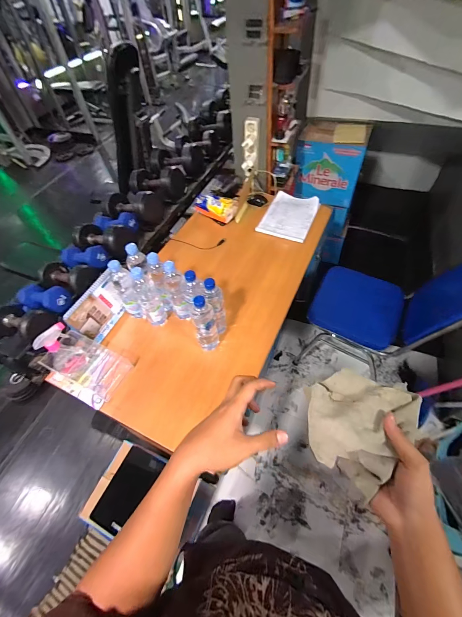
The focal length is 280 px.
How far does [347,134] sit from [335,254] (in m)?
0.778

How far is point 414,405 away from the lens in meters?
0.372

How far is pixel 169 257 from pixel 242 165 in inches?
23.76

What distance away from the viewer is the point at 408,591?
12.50 inches

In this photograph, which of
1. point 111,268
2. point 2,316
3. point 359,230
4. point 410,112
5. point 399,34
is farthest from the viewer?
point 359,230

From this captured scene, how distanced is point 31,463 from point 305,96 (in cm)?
273.8

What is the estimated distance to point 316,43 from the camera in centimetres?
153.2

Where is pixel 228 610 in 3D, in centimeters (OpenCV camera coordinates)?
(-0.3, 34.5, 32.5)

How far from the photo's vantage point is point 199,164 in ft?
5.252

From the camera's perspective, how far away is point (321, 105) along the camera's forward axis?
1.739 meters

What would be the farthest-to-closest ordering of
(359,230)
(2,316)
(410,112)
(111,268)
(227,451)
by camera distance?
1. (359,230)
2. (410,112)
3. (2,316)
4. (111,268)
5. (227,451)

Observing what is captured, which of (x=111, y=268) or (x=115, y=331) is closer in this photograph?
(x=111, y=268)

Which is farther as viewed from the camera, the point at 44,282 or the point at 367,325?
the point at 367,325

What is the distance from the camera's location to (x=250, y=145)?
52.21 inches

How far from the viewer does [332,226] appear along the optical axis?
6.593 ft

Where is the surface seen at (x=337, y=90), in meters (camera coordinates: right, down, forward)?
(0.611, -1.250, 1.618)

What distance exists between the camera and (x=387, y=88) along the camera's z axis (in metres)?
1.434

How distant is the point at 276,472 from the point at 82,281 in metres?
1.264

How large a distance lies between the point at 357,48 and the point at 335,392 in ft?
5.925

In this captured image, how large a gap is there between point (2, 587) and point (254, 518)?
3.997ft

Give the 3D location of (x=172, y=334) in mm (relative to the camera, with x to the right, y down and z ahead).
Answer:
(-204, 89, 988)

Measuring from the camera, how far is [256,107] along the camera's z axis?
49.90 inches

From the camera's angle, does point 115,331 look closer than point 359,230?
Yes
